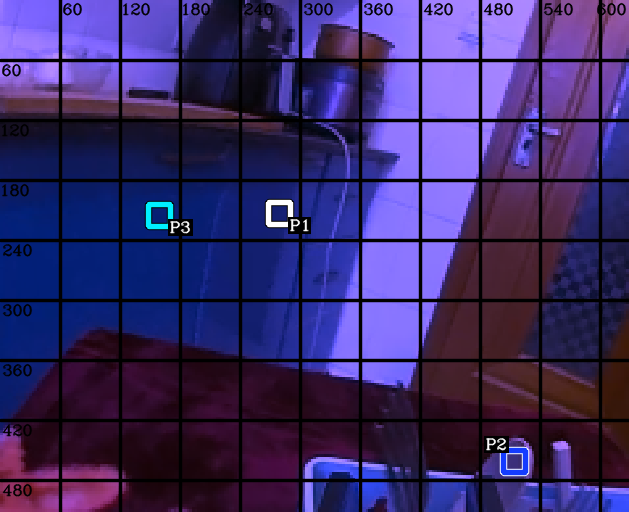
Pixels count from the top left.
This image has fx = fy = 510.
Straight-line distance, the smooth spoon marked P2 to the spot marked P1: 96.6 cm.
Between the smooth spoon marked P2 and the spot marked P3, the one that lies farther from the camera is the spot marked P3.
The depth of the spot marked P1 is 111.2 cm.
